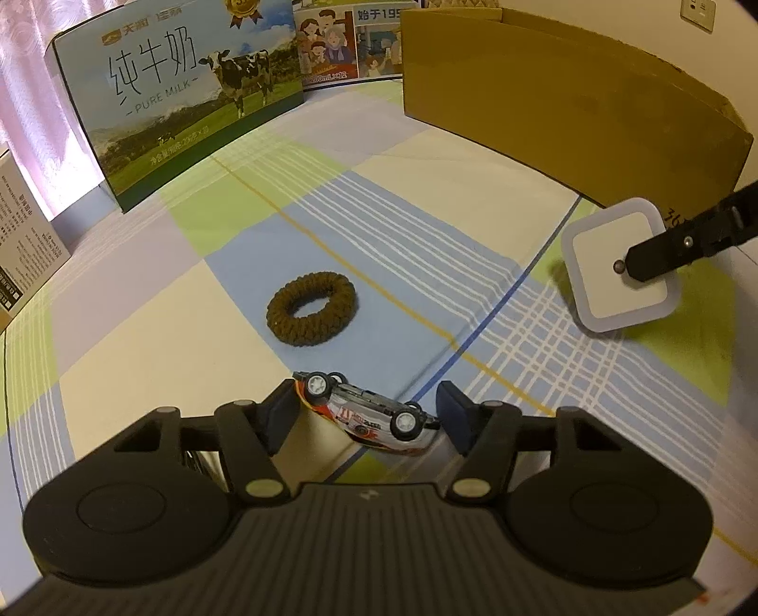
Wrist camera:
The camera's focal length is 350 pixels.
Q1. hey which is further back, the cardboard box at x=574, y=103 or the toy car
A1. the cardboard box

